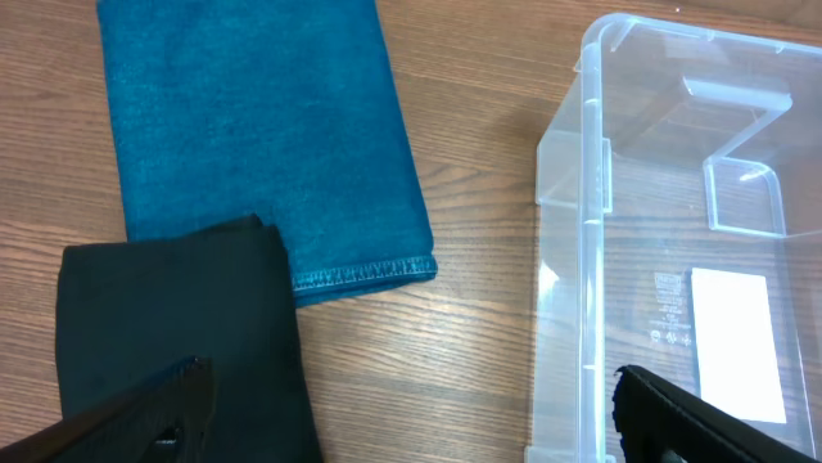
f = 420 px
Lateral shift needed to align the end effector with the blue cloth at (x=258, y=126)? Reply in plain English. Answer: From here, 4.7 inches left.
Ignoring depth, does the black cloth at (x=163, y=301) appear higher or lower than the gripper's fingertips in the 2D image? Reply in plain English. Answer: In the 2D image, the black cloth at (x=163, y=301) appears higher than the gripper's fingertips.
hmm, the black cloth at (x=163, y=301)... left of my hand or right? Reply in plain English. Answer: Easy: left.
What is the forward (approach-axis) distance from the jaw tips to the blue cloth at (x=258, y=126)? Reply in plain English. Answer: 10.1 inches along the approach axis.
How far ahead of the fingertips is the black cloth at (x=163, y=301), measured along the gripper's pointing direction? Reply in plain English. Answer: 5.6 inches ahead.
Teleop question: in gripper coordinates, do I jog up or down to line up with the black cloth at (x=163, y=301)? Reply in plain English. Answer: It's down in the gripper's frame.
